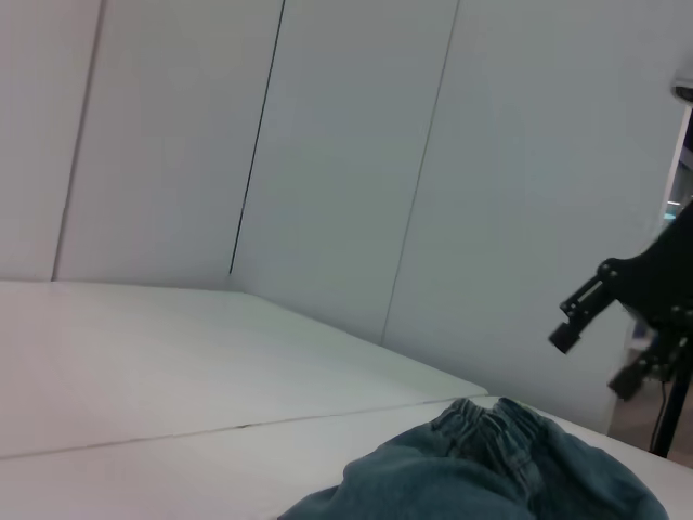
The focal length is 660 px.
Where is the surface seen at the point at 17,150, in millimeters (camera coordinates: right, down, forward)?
(-460, -163, 955)

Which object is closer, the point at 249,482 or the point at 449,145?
the point at 249,482

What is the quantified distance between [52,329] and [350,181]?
0.600 meters

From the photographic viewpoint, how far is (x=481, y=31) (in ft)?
3.488

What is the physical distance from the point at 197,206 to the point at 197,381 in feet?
1.952

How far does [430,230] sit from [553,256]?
0.213 meters

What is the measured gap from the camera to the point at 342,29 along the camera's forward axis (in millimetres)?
1213

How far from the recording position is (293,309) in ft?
4.160

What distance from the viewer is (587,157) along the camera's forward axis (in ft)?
3.112

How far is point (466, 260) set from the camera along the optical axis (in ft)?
3.467

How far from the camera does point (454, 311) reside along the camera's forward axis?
1063 millimetres

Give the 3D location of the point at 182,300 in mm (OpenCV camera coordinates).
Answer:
(-267, 63, 1128)

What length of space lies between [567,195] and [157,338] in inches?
23.88

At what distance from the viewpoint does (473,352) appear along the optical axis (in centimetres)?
103.7

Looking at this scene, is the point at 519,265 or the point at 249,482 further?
the point at 519,265

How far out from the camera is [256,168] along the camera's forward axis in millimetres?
1330

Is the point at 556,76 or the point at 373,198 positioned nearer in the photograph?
the point at 556,76

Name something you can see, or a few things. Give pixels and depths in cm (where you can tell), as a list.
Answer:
- shorts (487, 477)
- table (164, 359): 75.5 cm
